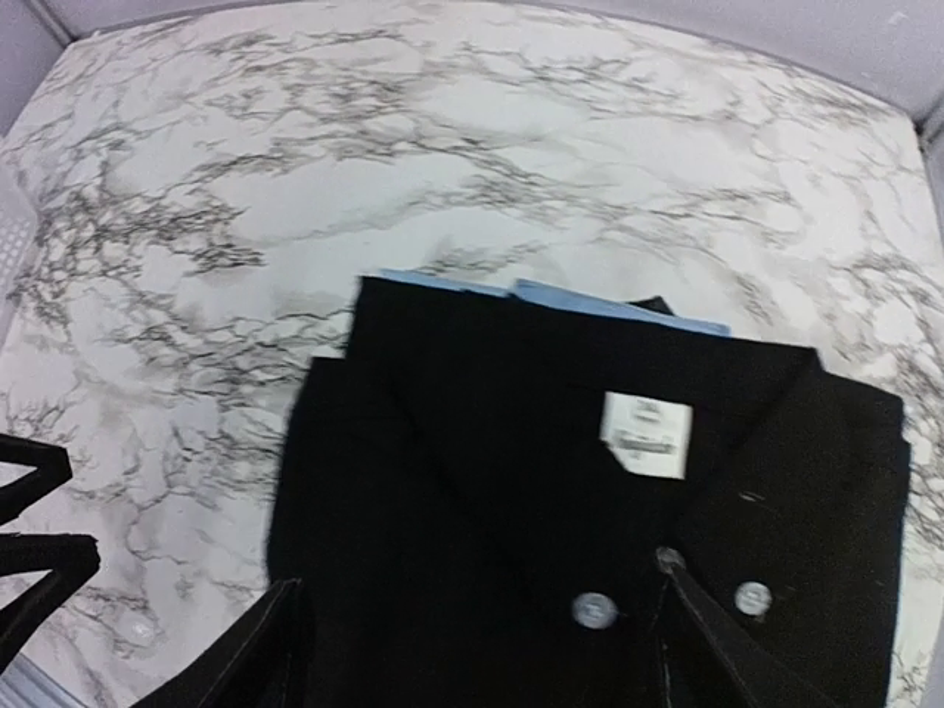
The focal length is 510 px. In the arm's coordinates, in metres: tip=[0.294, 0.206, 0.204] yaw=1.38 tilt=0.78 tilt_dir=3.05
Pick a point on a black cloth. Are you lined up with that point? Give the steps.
Black cloth: at (469, 376)
Spot straight below the gripper: (495, 546)
Gap right in the picture ≈ -0.004 m
Gap up in the picture ≈ 0.067 m
Picture right, in the arm's axes = (cos(yaw), sin(yaw)) = (cos(1.38), sin(1.38)) = (0.190, 0.982)
Picture up, in the arm's axes = (-sin(yaw), cos(yaw)) = (-0.982, 0.190)
Move = gap right * picture right + gap up * picture up = -0.004 * (0.190, 0.982) + 0.067 * (-0.982, 0.190) = (-0.067, 0.009) m
Target = tip + move = (0.294, 0.206) + (-0.067, 0.009) = (0.227, 0.215) m
Length of the move = sqrt((-0.067)^2 + 0.009^2) = 0.068 m
Lined up (within 0.02 m)? 0.068 >= 0.02, so no
